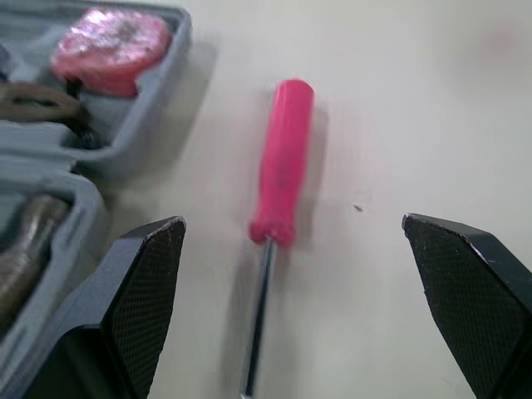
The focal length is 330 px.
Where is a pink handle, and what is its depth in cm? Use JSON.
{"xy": [283, 162], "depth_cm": 13.0}
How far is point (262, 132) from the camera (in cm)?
15.8
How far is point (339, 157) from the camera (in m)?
0.153
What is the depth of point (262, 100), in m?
0.169
